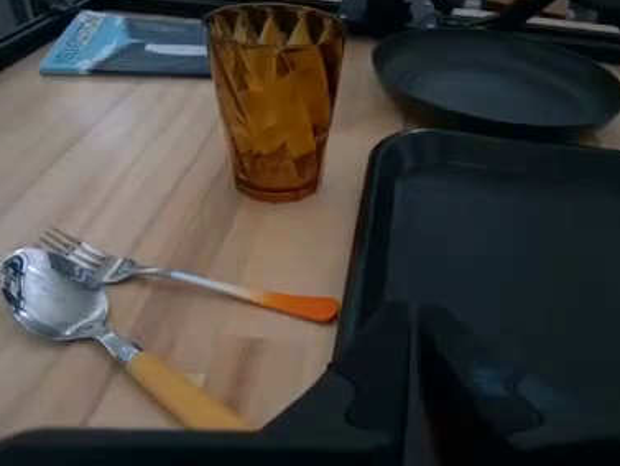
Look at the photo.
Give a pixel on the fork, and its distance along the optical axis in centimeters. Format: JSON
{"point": [180, 279], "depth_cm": 30.7}
